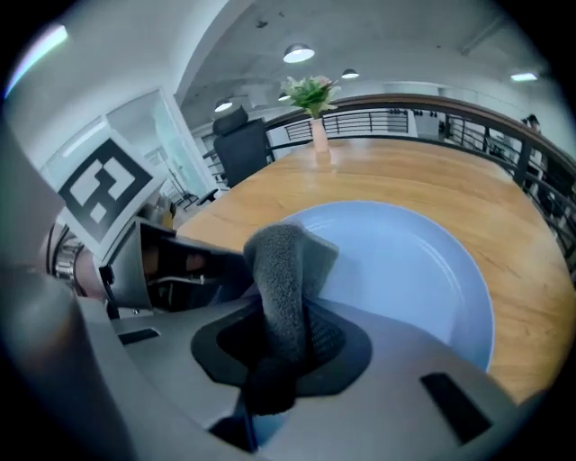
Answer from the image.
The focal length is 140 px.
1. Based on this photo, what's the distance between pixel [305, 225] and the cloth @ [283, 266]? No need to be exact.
Straight-line distance, pixel [305, 225] to the cloth @ [283, 266]: 4 inches.
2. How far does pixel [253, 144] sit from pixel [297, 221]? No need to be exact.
The segment joining pixel [297, 221] and pixel [253, 144] has a length of 41 inches.
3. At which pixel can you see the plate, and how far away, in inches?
[409, 269], 4 inches
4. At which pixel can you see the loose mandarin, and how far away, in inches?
This image doesn't seem to have a loose mandarin in it.
